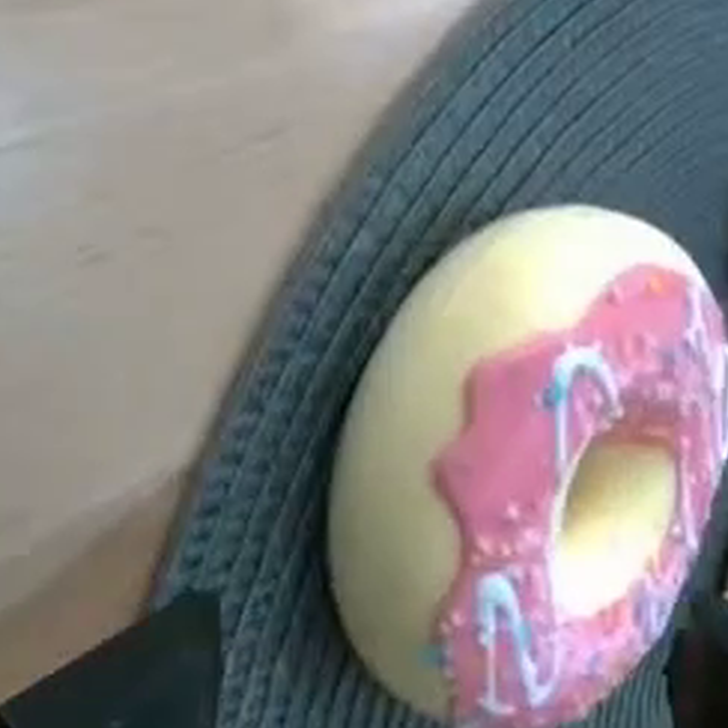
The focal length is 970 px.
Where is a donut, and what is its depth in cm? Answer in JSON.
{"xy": [544, 472], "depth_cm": 13.1}
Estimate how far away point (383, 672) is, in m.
0.144
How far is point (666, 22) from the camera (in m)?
0.178
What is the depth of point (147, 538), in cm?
12.5
